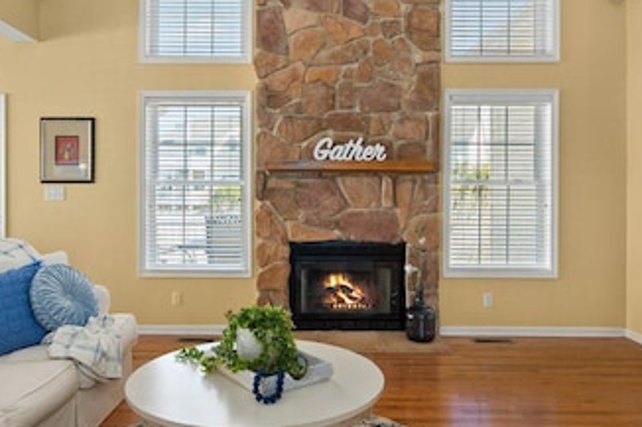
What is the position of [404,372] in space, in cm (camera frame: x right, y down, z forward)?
(59, 115, 418)

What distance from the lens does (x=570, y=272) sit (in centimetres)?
528

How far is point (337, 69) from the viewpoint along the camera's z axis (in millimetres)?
5021

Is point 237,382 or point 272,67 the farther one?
point 272,67

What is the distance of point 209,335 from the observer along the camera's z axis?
16.5ft

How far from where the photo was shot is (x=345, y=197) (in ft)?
16.6

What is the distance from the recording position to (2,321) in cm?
279

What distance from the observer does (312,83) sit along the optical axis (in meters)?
5.00

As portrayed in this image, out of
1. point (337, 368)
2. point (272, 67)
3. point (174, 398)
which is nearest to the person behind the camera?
point (174, 398)

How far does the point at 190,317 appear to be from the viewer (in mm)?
5150

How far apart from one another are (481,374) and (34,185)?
4157 millimetres

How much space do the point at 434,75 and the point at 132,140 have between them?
2.81 meters

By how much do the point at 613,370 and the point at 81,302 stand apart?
3.73m

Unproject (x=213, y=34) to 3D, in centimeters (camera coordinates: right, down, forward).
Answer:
(-101, -168, 516)

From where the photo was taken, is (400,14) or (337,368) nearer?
(337,368)

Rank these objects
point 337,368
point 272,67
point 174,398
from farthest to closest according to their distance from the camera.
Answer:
point 272,67 → point 337,368 → point 174,398

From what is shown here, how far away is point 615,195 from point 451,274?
163 cm

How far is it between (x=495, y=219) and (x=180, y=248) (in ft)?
9.60

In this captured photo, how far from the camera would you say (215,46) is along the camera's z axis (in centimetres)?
516

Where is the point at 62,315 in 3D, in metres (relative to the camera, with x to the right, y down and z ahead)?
(-1.40, 0.55, 2.98)

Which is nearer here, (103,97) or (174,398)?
(174,398)

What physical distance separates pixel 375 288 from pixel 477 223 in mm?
1125

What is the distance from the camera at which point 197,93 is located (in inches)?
201
